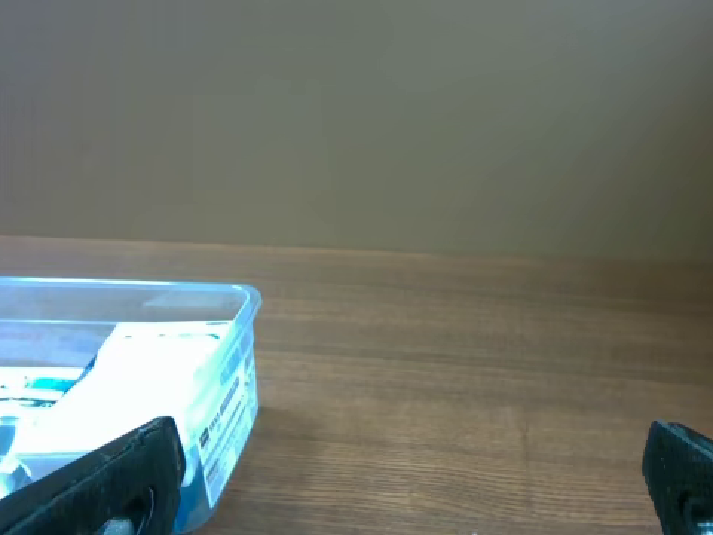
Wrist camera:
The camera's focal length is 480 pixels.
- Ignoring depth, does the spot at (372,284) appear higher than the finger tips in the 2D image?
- yes
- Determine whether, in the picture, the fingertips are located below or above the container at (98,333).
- below
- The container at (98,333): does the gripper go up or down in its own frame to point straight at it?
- down
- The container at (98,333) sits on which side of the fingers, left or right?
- left
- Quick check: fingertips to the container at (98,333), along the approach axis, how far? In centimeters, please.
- 20.7 centimeters
